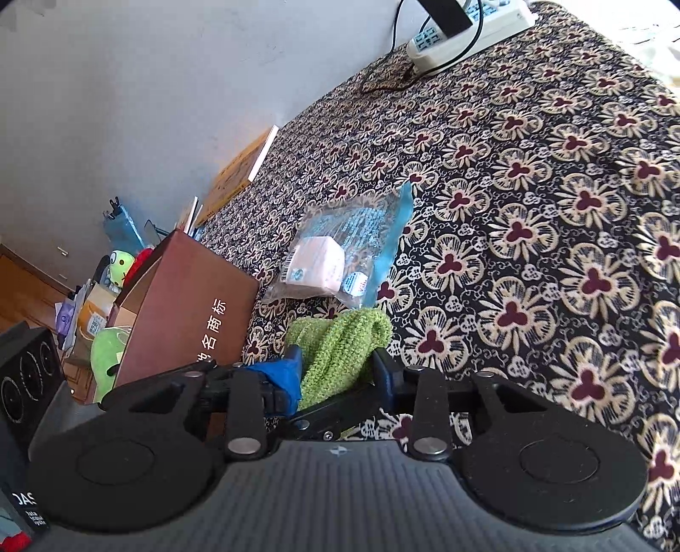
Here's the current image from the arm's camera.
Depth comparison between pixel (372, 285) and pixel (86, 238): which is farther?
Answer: pixel (86, 238)
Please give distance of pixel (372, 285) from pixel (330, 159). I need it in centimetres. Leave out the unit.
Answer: 22.8
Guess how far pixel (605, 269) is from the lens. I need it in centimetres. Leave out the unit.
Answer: 11.4
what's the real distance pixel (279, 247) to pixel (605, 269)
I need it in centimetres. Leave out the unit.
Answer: 31.0
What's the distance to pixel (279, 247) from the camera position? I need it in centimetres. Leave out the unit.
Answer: 35.2
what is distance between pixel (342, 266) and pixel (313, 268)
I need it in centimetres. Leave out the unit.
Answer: 2.2
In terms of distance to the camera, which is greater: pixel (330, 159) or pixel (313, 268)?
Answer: pixel (330, 159)
